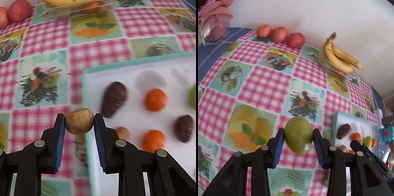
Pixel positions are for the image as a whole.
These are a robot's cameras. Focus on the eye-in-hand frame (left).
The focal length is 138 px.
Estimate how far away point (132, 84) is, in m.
0.223
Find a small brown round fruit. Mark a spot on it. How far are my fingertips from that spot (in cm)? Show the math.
Where the fingertips would meet: at (79, 120), depth: about 12.9 cm
Small brown round fruit: at (79, 121), depth: about 11.1 cm
Ahead = object depth - fingertip depth = 11.1 - 12.9 = -1.8 cm
Right of the fingertips: about 0.0 cm
Down from the fingertips: about -0.4 cm
Total distance = sqrt(ahead^2 + right^2 + down^2) = sqrt((-1.8)^2 + 0.0^2 + (-0.4)^2) = 1.8 cm
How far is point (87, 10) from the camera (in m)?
0.321
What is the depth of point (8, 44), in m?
0.345
